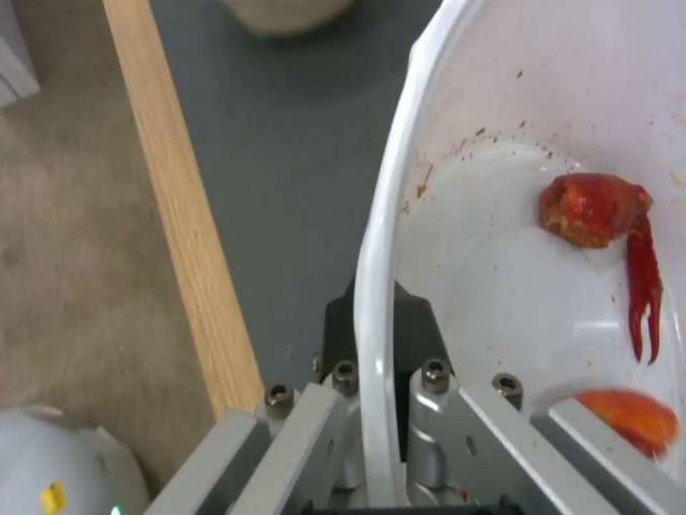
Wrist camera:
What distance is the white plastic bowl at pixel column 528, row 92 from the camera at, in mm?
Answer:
It's 172 millimeters away.
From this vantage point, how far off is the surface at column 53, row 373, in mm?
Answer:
That's 925 millimeters.
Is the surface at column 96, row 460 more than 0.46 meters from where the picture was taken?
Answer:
yes
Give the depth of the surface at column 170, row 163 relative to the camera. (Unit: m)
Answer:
The depth is 0.260 meters.
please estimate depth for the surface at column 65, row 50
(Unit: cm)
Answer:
The camera is 116.5 centimeters from the surface at column 65, row 50.
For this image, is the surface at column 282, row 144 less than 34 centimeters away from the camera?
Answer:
yes
